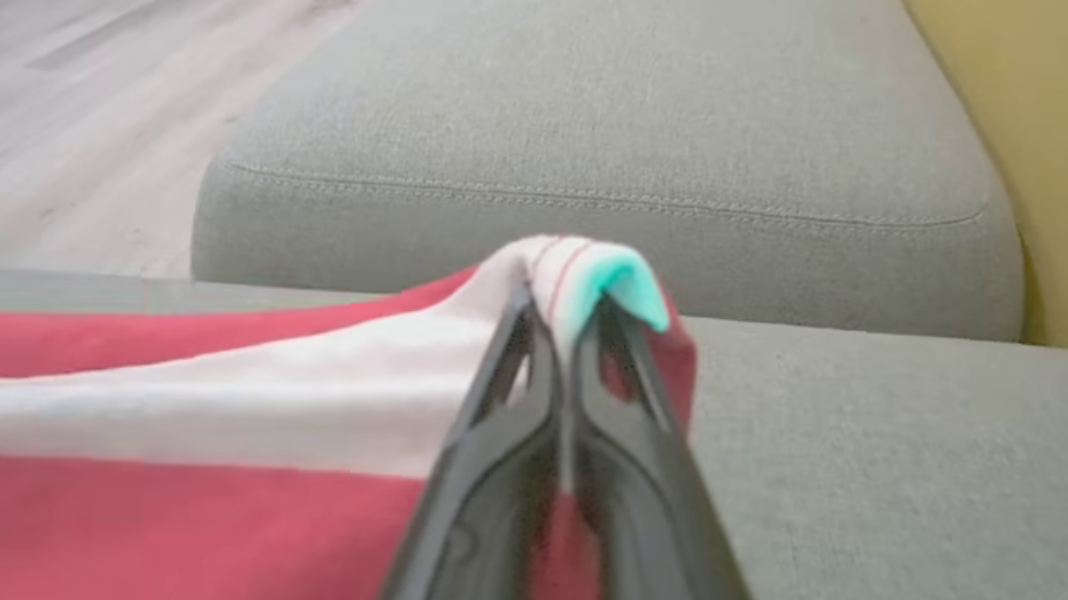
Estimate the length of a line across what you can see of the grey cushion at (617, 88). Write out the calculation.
True size ≈ 50.0 cm
Opposite edges: (301, 65), (963, 115)
Size in the image = √((963 - 301)² + (115 - 65)²) = 664 px
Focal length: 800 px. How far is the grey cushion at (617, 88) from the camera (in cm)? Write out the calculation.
Distance = focal length × true size / size in the image = 800 × 50.0 / 664 = 60.2 cm
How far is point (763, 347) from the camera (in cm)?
32.7
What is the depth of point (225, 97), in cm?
148.0
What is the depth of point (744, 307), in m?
0.494
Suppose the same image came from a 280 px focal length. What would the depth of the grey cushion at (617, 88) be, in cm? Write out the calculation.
Distance = focal length × true size / size in the image = 280 × 50.0 / 664 = 21.1 cm
